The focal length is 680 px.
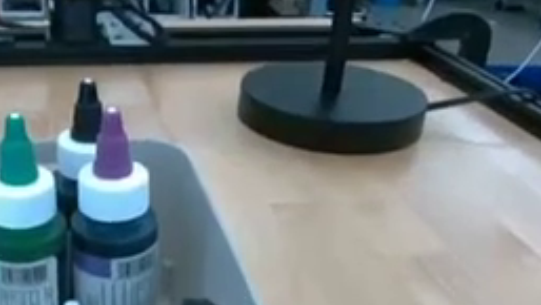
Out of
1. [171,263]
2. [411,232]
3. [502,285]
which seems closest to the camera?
[171,263]

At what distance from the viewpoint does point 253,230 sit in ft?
1.400

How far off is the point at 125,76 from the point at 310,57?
0.670ft

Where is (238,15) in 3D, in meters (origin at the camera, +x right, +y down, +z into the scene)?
(-0.116, -0.453, 2.338)

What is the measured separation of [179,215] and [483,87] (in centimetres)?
45.3

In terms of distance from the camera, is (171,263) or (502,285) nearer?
(171,263)

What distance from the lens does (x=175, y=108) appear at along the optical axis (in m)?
0.602

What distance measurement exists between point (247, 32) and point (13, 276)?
57.4 cm

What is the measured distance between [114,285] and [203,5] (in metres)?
2.129

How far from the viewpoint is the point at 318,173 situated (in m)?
0.510

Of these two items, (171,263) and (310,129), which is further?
(310,129)

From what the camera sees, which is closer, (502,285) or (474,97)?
(502,285)

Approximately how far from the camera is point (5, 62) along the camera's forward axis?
658 millimetres

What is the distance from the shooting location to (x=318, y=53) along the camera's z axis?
75.9cm

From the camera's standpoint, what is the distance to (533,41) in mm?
3818

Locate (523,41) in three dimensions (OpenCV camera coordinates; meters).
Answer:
(1.215, -0.544, 3.801)

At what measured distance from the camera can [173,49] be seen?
71.3 centimetres

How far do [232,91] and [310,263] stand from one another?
0.947 feet

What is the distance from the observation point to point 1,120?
0.538m

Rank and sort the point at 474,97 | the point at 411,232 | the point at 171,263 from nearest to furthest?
the point at 171,263 < the point at 411,232 < the point at 474,97

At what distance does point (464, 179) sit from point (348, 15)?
158mm

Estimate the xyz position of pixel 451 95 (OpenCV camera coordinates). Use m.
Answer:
(0.160, -0.051, 0.686)

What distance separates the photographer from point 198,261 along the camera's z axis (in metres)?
0.283
